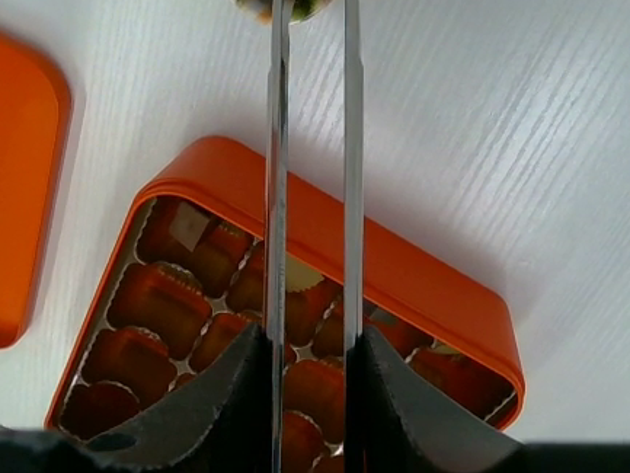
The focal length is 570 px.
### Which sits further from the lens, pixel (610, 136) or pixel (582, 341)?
Pixel (582, 341)

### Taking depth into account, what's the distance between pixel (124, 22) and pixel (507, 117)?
16.6 centimetres

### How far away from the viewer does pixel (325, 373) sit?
26.8 centimetres

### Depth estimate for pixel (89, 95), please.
26.4 centimetres

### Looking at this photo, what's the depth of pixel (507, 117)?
23.7 centimetres

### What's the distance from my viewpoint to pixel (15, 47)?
25.6 centimetres

